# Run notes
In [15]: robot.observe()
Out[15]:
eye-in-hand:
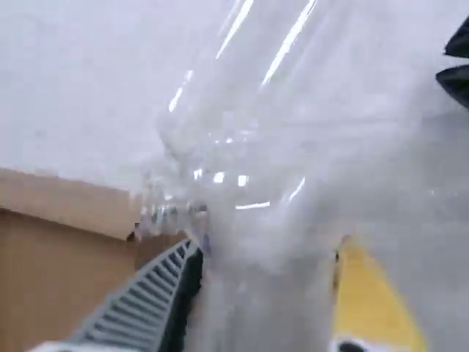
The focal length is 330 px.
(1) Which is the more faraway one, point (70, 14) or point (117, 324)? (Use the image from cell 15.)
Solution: Point (70, 14)
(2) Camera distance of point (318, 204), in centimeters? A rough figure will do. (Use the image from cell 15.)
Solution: 14 cm
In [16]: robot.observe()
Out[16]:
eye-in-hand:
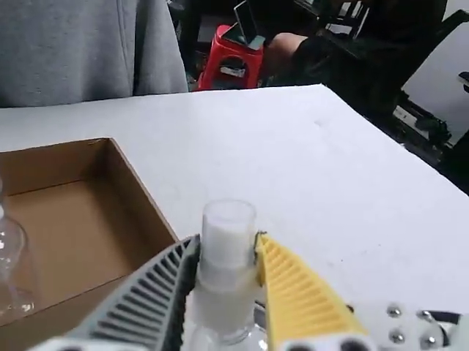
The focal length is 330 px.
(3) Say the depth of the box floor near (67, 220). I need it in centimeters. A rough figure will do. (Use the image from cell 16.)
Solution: 31 cm
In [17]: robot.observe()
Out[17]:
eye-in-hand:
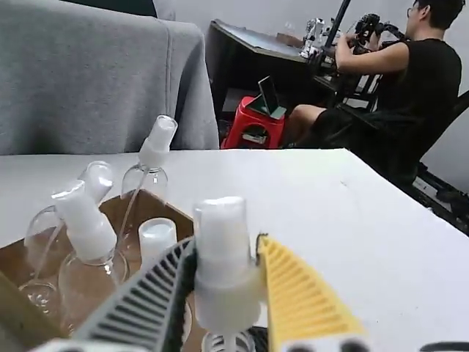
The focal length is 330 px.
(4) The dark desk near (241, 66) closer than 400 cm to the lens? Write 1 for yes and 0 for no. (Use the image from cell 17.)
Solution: 1
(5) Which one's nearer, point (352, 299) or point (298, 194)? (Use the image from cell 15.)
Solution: Point (352, 299)
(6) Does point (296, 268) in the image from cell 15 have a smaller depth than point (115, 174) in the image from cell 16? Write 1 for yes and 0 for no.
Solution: 1
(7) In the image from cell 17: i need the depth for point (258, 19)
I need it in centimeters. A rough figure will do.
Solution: 227 cm
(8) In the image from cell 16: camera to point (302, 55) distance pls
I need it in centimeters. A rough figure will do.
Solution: 159 cm
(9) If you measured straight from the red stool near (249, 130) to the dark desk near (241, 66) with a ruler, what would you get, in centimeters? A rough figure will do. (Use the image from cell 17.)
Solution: 50 cm
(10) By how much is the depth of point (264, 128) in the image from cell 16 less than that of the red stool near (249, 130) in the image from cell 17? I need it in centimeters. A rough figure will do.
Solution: 114 cm
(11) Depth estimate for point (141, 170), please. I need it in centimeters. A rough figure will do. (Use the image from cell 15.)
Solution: 17 cm
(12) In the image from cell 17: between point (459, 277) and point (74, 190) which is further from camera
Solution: Point (459, 277)
